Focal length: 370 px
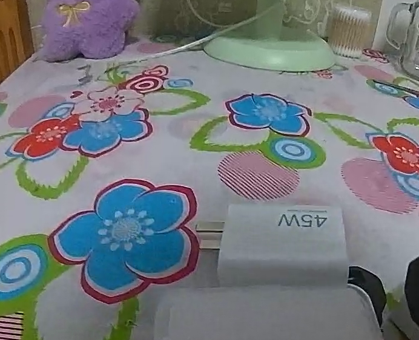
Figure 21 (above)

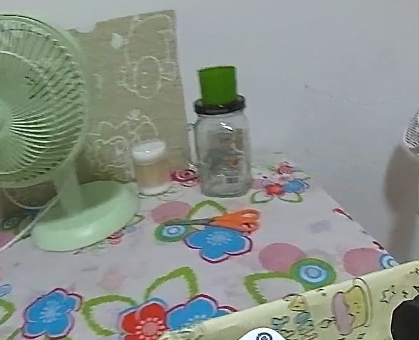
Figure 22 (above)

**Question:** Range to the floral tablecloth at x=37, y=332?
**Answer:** Approx. 33.8 centimetres.

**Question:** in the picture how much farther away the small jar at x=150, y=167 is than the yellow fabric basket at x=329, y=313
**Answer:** Approx. 34.9 centimetres.

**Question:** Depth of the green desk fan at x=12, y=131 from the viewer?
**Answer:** Approx. 36.2 centimetres.

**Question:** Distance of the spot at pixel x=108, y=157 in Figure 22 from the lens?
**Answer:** Approx. 62.9 centimetres.

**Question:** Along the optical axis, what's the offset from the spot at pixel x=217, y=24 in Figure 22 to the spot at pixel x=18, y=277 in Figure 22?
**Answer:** Approx. -16.0 centimetres.

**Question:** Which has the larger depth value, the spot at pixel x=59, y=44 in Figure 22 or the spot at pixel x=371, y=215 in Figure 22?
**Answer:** The spot at pixel x=371, y=215 in Figure 22.

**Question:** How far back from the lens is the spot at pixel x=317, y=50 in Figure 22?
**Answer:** Approx. 64.8 centimetres.

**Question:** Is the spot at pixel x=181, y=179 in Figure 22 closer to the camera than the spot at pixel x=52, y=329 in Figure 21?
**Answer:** No.

